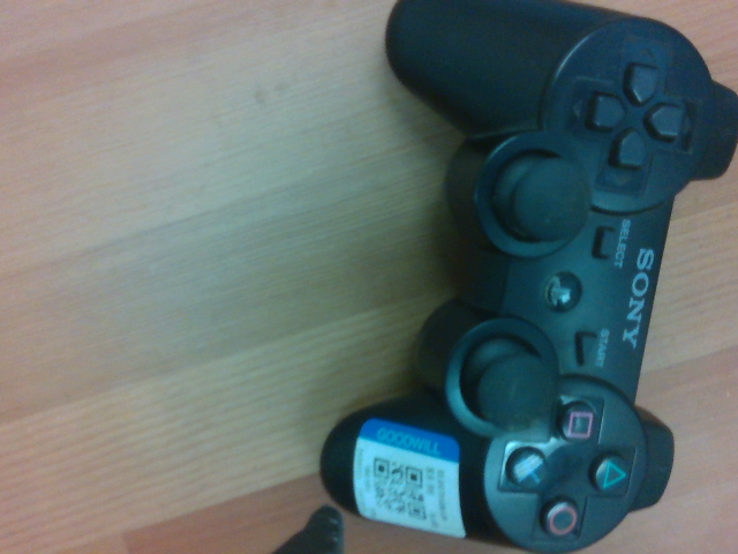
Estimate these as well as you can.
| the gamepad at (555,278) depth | 15.8 centimeters |
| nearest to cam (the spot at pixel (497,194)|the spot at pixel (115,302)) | the spot at pixel (497,194) |
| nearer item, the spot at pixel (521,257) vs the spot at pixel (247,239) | the spot at pixel (521,257) |
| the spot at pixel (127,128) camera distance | 18.8 centimeters |
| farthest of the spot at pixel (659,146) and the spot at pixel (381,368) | the spot at pixel (381,368) |
